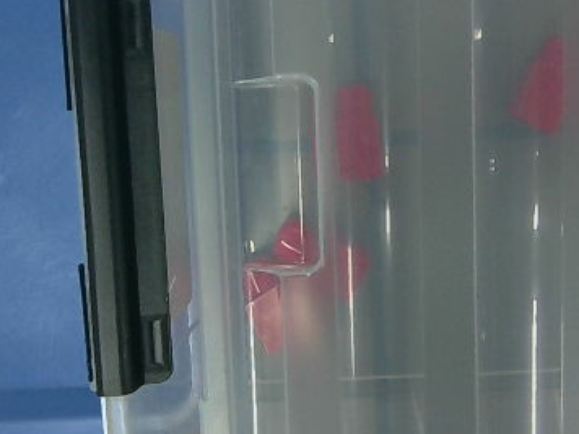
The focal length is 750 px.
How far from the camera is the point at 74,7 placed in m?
0.31

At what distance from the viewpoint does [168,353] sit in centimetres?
34.5

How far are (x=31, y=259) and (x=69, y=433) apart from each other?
0.12 meters

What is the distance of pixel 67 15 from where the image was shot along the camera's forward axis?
1.033 feet

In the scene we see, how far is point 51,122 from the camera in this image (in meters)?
0.49

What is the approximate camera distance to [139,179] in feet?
1.09

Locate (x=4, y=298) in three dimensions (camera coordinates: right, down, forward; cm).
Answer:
(-18.7, 5.3, 51.3)

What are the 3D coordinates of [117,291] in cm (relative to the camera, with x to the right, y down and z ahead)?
(-7.3, 3.2, 33.1)

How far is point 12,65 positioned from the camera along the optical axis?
48.7 cm

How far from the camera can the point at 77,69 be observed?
0.32m

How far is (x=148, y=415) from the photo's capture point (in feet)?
1.20

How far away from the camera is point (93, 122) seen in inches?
12.55

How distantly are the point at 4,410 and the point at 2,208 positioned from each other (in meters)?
0.13

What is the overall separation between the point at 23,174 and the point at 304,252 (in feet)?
0.62

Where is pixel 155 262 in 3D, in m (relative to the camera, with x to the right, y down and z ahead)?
(-0.059, 0.020, 0.339)
